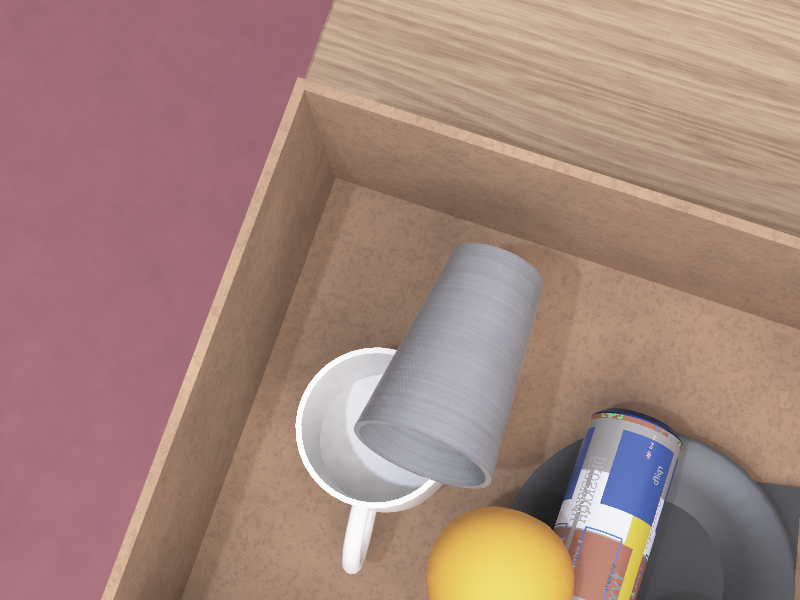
The camera is separated from pixel (463, 124) by 854 millimeters.
The 3D distance between pixel (255, 214) and the cup @ (456, 370) comes to 126 millimeters.
From where the picture was taken, the cup @ (456, 370) is about 660 millimeters away.
The vector from pixel (541, 452) to pixel (214, 267) has a length of 971 millimeters.
